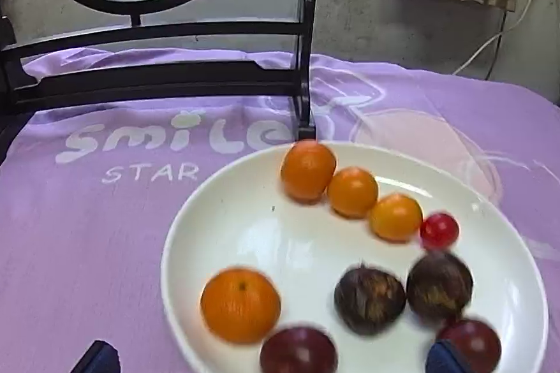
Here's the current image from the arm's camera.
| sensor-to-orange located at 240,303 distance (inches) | 8 |
